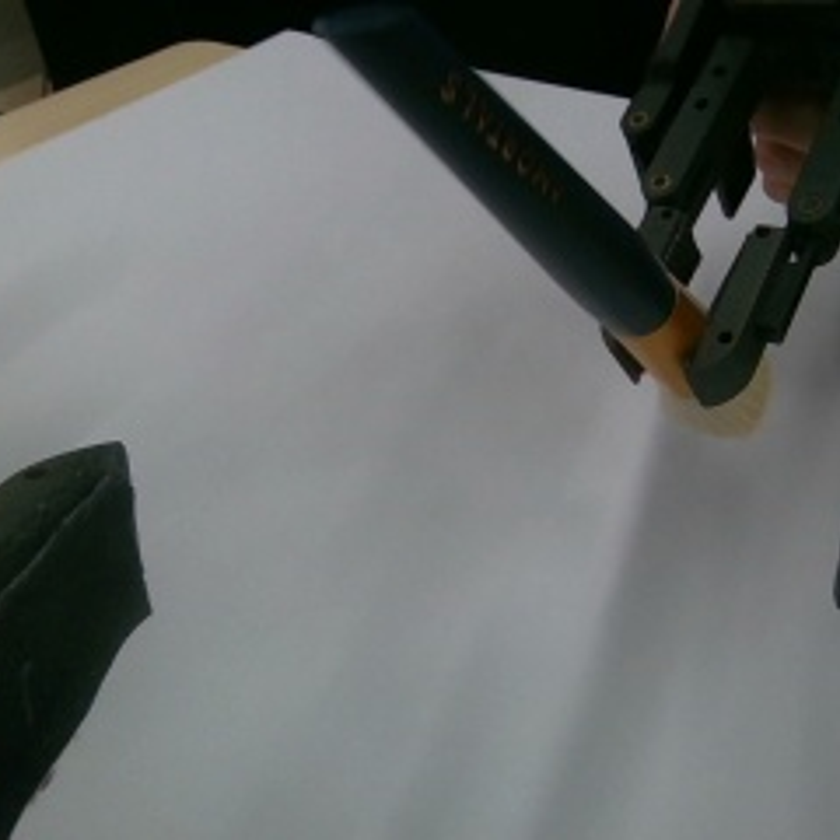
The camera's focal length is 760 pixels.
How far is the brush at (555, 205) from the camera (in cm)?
11.2
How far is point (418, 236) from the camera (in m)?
0.378
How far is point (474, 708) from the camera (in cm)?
20.0
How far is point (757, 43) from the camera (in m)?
0.200
